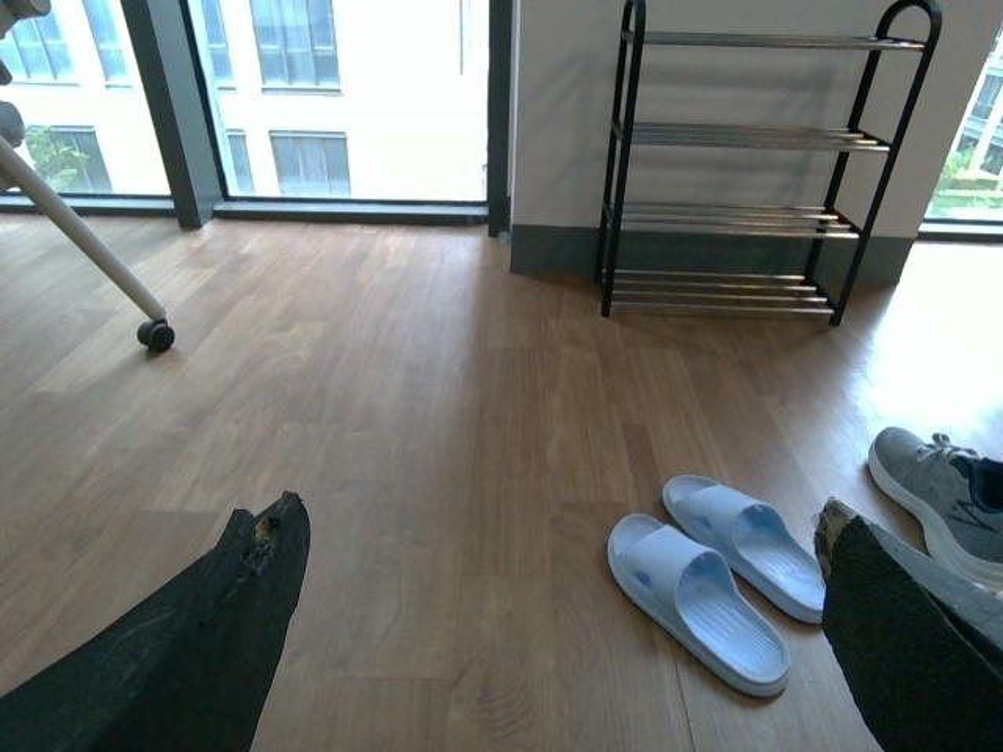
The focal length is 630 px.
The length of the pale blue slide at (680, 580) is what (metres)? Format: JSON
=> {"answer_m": 0.233}
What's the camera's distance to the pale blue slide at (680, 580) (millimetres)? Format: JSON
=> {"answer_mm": 671}
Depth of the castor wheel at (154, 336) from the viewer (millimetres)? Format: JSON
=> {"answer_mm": 1173}
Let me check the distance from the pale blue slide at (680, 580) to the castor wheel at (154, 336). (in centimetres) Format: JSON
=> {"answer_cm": 103.1}
